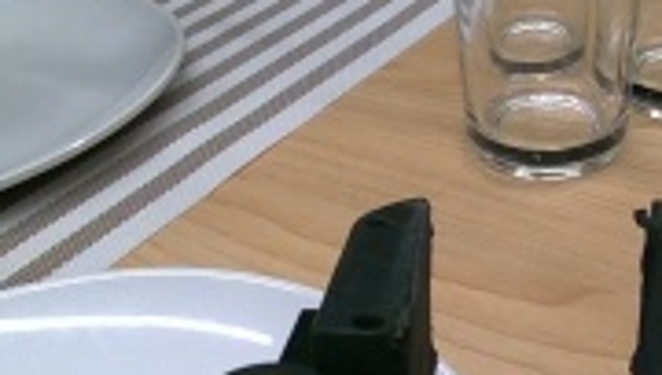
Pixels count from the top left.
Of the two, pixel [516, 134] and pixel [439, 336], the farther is pixel [516, 134].
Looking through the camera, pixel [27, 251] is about 276 mm away.
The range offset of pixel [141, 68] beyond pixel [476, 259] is 120 mm.
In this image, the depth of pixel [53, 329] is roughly 212 mm.
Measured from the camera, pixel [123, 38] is 388 mm away.
